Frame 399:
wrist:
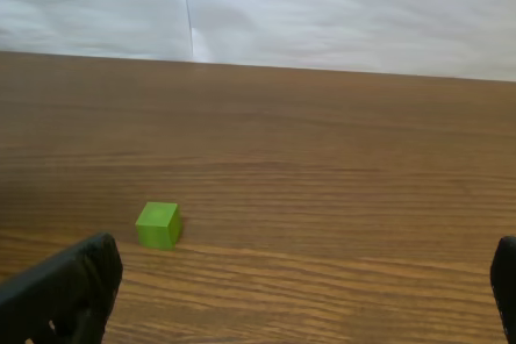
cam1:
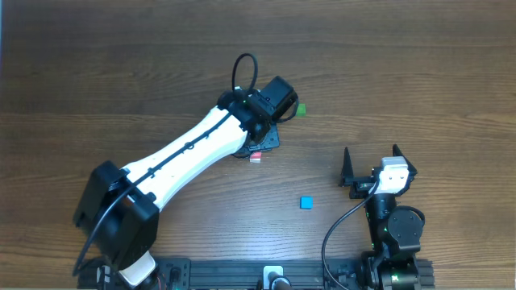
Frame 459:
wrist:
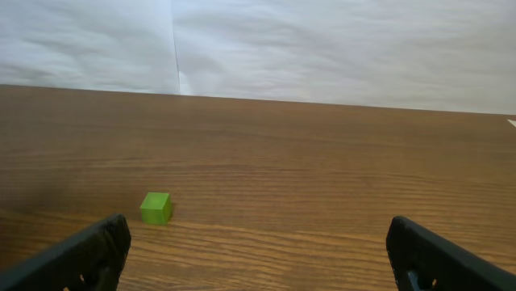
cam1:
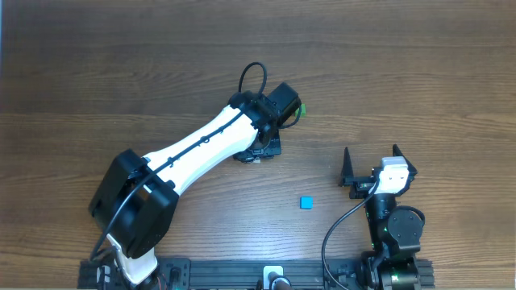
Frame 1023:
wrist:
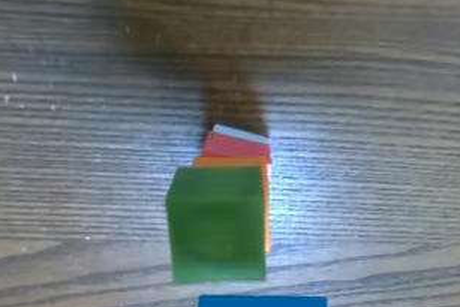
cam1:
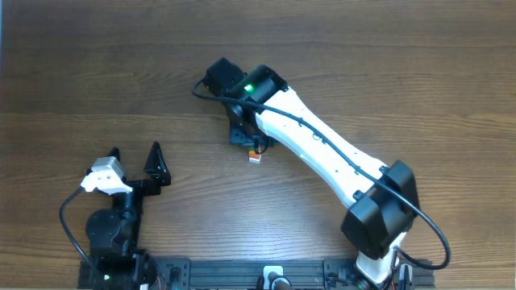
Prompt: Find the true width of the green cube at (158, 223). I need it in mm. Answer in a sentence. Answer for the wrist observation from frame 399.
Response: For the green cube at (158, 223), the width is 36 millimeters.

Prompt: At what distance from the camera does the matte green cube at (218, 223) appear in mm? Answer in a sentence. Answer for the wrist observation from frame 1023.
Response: Measured from the camera, the matte green cube at (218, 223) is 134 millimeters away.

